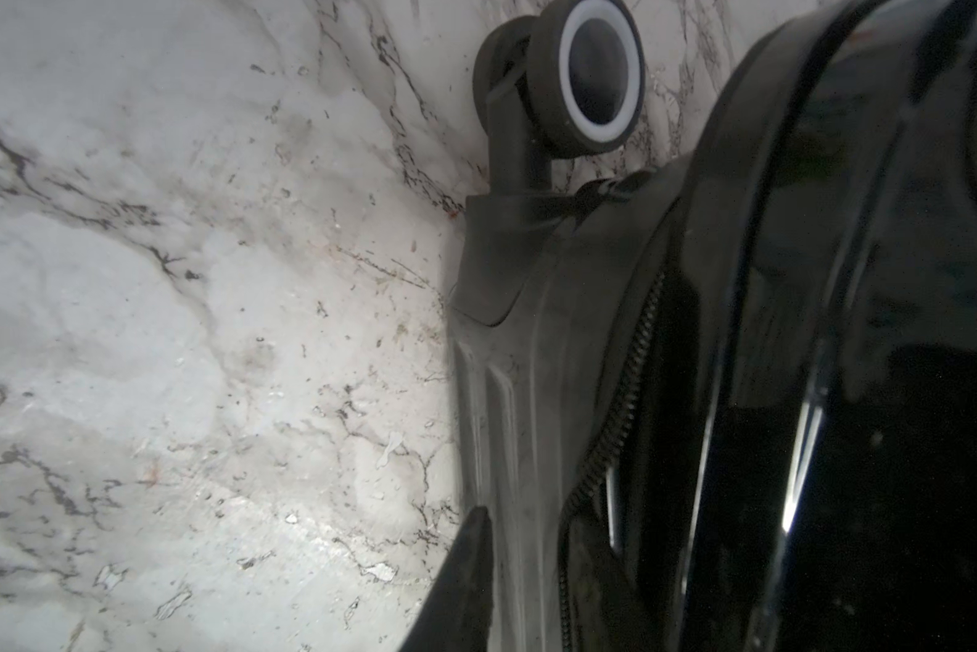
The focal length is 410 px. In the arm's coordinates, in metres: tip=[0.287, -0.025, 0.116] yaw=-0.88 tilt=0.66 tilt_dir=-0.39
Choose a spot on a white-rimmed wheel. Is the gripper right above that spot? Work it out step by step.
White-rimmed wheel: pixel (584, 56)
Where the gripper would land: (389, 376)
Offset right in the image ≈ 0.054 m
Offset up in the image ≈ 0.114 m
Image right, in the arm's axes = (cos(yaw), sin(yaw)) = (cos(-0.88), sin(-0.88)) = (0.637, -0.771)
Image up, in the arm's axes = (-sin(yaw), cos(yaw)) = (0.771, 0.637)
Move = offset right × image right + offset up × image up = 0.054 × (0.637, -0.771) + 0.114 × (0.771, 0.637) = (0.122, 0.031) m
Target = tip + move = (0.287, -0.025) + (0.122, 0.031) = (0.409, 0.006) m
Distance to move = √(0.122² + 0.031²) = 0.126 m
Lined up (within 0.02 m)? 0.126 ≥ 0.02, so no
